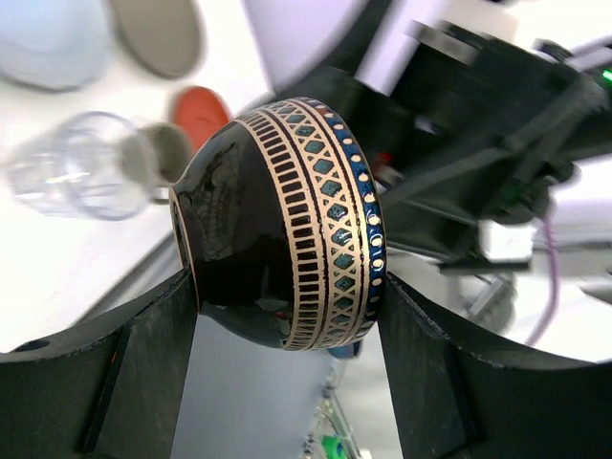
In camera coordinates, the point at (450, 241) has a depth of 19.6 cm.
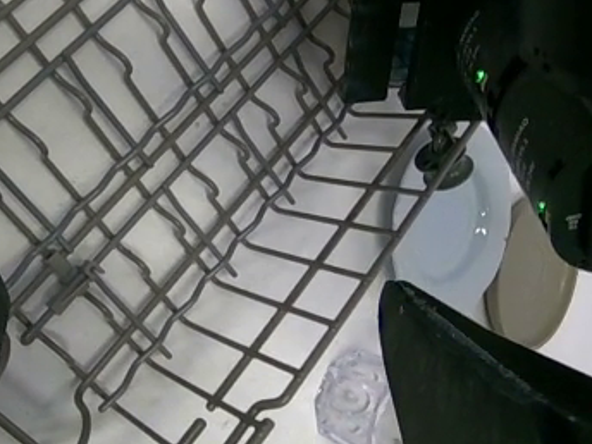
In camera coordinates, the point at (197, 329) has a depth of 36.8 cm.
